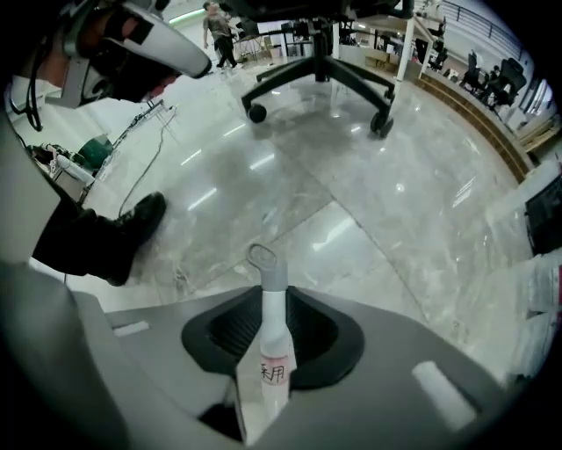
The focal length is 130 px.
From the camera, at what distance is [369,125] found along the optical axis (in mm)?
337

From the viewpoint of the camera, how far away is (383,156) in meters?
0.281

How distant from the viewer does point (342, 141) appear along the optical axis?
315mm

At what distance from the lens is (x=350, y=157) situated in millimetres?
289

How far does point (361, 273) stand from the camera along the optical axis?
0.195m

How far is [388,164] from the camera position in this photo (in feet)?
0.885

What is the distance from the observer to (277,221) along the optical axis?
0.259 m

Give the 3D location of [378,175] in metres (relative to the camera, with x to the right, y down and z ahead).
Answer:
(0.234, -0.111, 0.260)

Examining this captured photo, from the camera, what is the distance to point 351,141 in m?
0.312

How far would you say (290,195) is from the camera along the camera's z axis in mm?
272

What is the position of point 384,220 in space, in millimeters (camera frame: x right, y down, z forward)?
(210, -4, 223)
